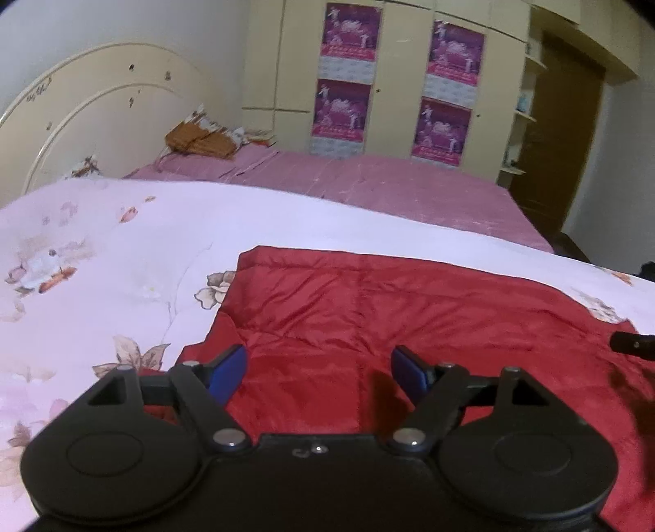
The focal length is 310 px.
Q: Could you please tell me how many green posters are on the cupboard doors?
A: The posters are purple, not green; four are visible.
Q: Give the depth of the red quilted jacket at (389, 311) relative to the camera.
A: Maybe 19.0 centimeters.
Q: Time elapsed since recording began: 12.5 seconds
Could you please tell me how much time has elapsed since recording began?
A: 12.5 seconds
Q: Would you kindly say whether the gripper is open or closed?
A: The gripper is open, with a wide gap between its blue-tipped fingers.
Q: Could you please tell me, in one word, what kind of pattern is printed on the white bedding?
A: Floral
